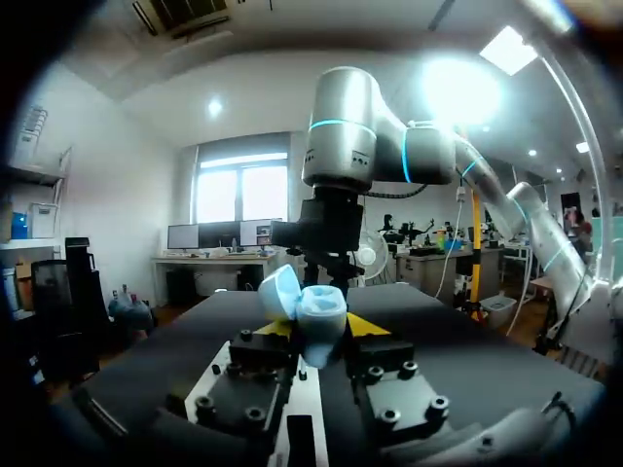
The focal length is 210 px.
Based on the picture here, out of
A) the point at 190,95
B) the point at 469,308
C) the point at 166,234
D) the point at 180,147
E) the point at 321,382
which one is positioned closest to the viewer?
the point at 321,382

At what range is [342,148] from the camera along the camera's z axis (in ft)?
0.740

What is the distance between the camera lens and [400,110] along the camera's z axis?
2214 mm

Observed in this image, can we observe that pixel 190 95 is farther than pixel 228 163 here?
No

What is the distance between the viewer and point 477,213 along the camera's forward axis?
777mm

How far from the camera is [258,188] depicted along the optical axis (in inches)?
113.47

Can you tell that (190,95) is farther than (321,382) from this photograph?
Yes

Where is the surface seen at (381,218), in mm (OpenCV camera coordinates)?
(858, -276, 2805)

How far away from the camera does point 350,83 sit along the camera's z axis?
0.218 meters

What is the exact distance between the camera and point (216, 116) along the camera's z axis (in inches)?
83.72

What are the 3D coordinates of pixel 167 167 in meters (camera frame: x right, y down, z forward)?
(-2.322, -1.069, 2.350)

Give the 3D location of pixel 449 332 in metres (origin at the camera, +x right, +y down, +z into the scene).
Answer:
(0.238, 0.174, 0.294)

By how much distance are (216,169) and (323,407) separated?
3.408m

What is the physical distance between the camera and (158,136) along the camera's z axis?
2.009 metres

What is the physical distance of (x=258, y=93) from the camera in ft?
6.177

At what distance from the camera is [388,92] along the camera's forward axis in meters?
1.913

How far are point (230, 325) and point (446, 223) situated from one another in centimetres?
264.8

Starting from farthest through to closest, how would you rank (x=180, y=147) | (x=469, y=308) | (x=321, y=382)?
(x=180, y=147)
(x=469, y=308)
(x=321, y=382)

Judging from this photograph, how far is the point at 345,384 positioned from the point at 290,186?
2.791 m

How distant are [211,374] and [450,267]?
1884mm

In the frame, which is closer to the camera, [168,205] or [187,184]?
[168,205]

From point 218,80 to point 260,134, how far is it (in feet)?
4.152

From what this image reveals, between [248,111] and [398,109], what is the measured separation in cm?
197.6
